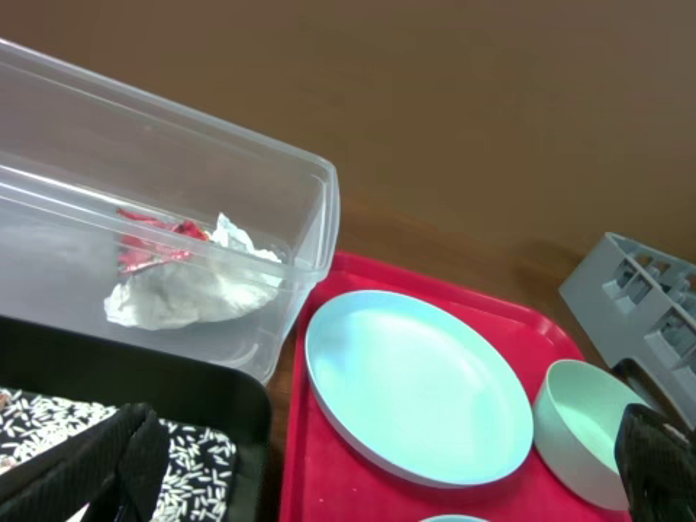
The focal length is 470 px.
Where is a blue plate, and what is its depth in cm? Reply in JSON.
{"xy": [418, 390], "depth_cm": 36.2}
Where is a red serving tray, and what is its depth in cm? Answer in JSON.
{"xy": [338, 487], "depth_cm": 27.0}
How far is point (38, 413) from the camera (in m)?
0.235
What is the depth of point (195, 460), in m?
0.250
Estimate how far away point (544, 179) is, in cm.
64.0
